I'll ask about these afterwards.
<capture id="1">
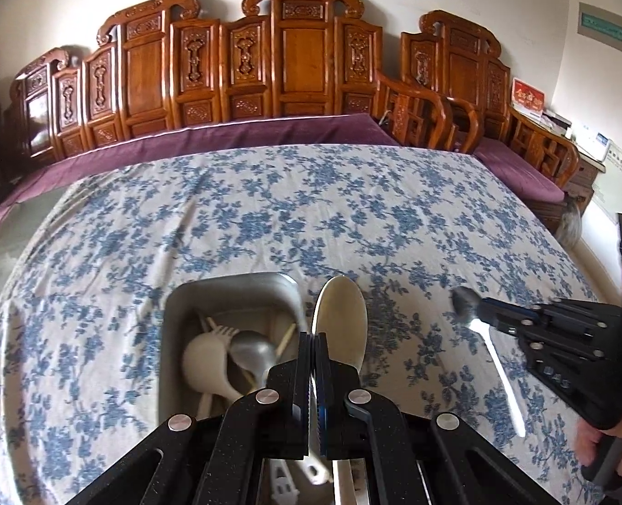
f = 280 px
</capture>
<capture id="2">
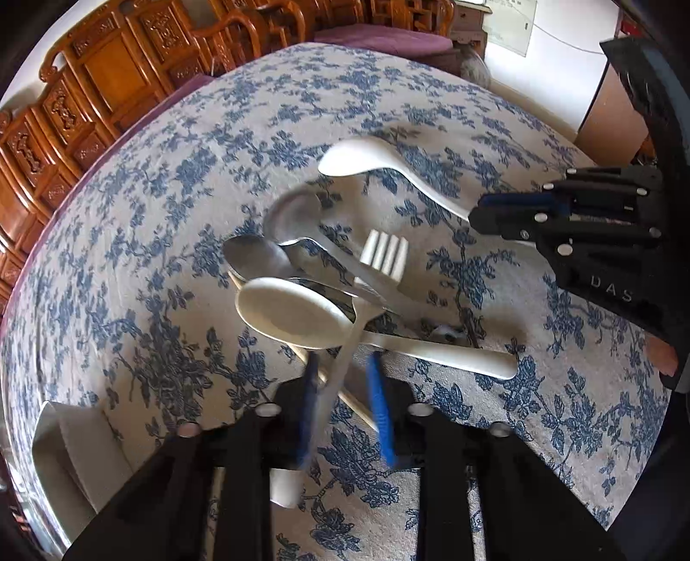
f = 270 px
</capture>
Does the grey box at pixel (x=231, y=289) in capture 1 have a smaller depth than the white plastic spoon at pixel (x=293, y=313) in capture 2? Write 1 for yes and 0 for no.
0
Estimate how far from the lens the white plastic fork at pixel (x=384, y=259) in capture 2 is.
About 0.150 m.
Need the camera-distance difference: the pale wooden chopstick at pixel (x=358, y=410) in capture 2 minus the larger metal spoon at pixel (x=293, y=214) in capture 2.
About -0.039 m.
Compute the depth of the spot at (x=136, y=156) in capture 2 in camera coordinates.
About 0.259 m.
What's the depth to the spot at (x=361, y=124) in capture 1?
About 1.035 m.
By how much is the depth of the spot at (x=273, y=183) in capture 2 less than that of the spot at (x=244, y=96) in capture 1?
0.852 m.
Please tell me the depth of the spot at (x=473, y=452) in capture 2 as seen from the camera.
About 0.061 m.
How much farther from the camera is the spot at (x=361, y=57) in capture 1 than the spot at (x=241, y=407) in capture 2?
0.881 m.
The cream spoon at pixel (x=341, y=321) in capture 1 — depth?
About 0.133 m.
